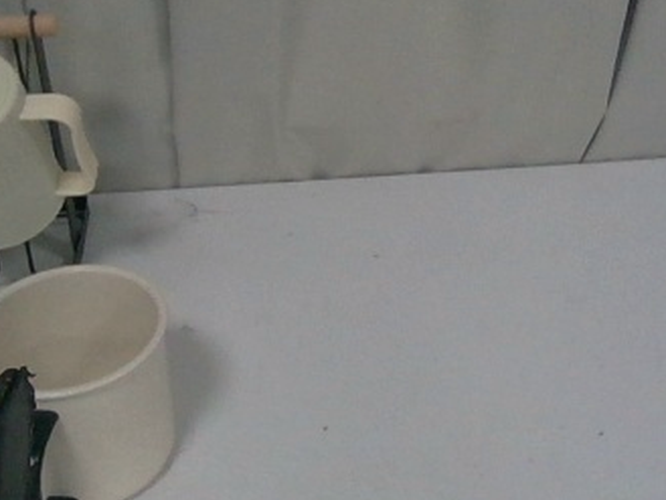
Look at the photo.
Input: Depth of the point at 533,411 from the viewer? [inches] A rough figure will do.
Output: 18 in
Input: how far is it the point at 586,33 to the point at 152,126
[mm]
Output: 326 mm
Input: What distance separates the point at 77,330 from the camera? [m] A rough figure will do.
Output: 0.42 m
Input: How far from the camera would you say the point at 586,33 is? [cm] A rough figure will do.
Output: 59 cm
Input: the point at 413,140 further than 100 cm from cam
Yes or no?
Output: no
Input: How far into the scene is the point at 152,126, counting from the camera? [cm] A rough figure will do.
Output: 60 cm
